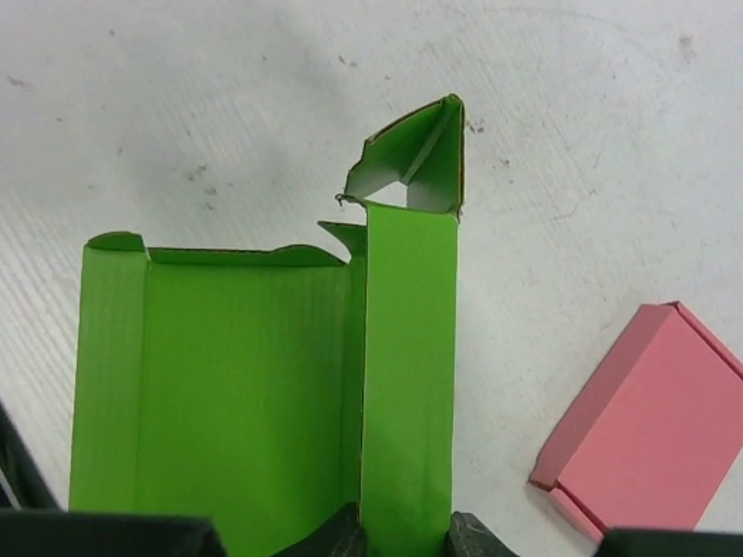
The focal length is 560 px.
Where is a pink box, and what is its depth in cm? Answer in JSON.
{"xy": [647, 442], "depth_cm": 28.2}
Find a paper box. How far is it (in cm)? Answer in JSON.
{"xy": [262, 390], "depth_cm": 17.6}
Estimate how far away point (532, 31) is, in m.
0.315
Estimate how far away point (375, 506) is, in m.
0.109
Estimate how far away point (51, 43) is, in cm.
24.2
